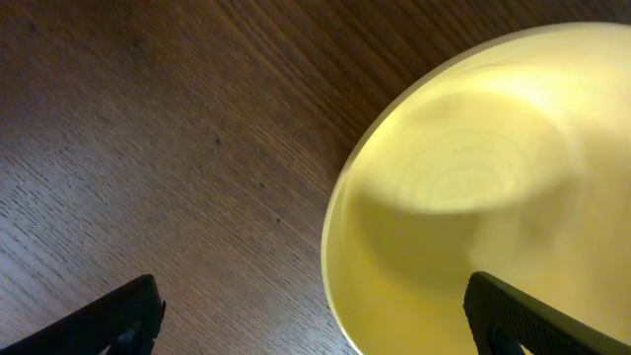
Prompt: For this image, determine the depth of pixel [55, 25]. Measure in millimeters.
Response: 121 mm

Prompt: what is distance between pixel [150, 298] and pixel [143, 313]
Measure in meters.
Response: 0.005 m

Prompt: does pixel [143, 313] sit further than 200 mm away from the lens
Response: no

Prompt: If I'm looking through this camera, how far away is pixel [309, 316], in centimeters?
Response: 15.7 cm

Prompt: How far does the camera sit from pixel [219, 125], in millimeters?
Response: 131 mm

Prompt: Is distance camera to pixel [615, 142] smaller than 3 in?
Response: no

